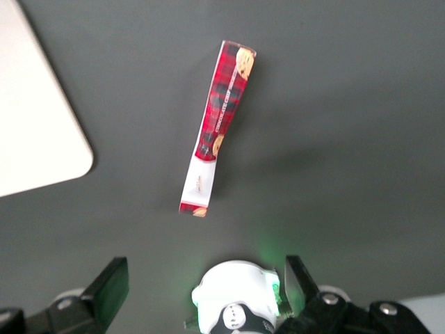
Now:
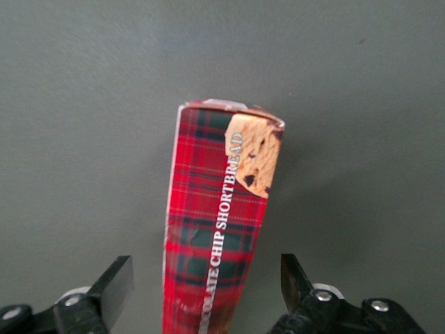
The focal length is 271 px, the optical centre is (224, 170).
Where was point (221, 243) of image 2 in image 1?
[229, 95]
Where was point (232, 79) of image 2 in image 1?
[239, 34]
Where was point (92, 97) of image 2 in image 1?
[176, 31]
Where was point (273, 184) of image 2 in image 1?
[250, 87]
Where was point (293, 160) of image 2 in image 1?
[260, 77]
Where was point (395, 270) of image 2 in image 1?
[299, 139]
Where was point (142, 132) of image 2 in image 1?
[195, 52]
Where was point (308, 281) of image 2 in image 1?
on the gripper
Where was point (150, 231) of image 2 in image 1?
[190, 101]
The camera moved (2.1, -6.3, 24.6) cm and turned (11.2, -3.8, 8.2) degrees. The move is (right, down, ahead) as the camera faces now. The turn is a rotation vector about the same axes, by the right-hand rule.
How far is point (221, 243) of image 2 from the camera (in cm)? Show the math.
Same point in image 1: (229, 95)
Lens distortion: small
Corrected for the turn = (229, 95) rotated by (-11.2, 3.8, -8.2) degrees = (240, 148)
Shift in y = 148 - 243 = -95 px
Pixels from centre = 148 - 170 = -22 px
Depth = (focal length · move down - pixels from centre · move ahead) / shift = (271 · (-6.3) - (-22) · 24.6) / (-95) = (-1707.3 - (-541.2)) / (-95) = -1166.1 / (-95) = 12.3 cm
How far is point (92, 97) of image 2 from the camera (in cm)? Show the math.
Same point in image 1: (176, 31)
Lens distortion: small
Corrected for the turn = (176, 31) rotated by (-11.2, 3.8, -8.2) degrees = (183, 100)
Shift in x = 183 - 92 = 91 px
Pixels from centre = 183 - 224 = -41 px
Depth = (focal length · move right - pixels from centre · move ahead) / shift = (271 · 2.1 - (-41) · 24.6) / 91 = (569.1 - (-1008.6)) / 91 = 1577.7 / 91 = 17.3 cm
